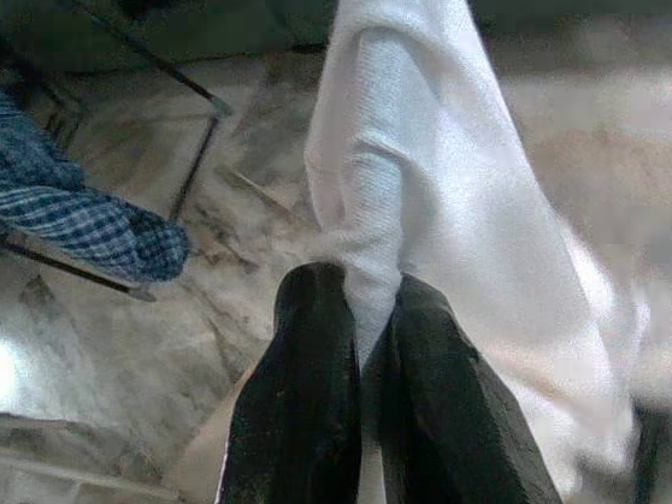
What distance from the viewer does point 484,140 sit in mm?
107

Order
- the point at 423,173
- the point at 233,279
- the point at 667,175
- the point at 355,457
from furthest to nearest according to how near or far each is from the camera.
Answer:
the point at 233,279, the point at 667,175, the point at 423,173, the point at 355,457

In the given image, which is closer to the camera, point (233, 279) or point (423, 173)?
point (423, 173)

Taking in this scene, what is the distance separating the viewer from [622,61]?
0.907 meters

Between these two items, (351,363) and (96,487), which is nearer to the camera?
(351,363)

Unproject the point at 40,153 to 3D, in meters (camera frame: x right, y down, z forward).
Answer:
(-0.330, -0.110, 0.538)

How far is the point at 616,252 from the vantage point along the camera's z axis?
780 mm

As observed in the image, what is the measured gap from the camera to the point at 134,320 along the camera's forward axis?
1.098 metres

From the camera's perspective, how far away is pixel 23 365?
3.911 ft

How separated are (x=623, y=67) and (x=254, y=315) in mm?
833

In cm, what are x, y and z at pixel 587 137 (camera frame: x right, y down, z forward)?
(44.6, -20.3, 87.7)

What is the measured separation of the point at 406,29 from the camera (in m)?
0.079

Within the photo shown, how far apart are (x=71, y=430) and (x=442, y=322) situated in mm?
1200

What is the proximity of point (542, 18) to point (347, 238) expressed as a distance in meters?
1.023

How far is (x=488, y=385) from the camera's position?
6.3 cm

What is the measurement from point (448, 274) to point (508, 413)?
0.048 metres

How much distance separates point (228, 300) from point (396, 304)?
0.978 m

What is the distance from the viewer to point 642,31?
0.914 m

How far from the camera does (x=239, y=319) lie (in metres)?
0.987

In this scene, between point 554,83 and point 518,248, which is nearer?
point 518,248

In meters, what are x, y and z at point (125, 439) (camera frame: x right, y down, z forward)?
(-0.428, 0.383, 0.972)

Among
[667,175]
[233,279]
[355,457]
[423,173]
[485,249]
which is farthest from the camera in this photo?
[233,279]

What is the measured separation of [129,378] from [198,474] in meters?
0.283
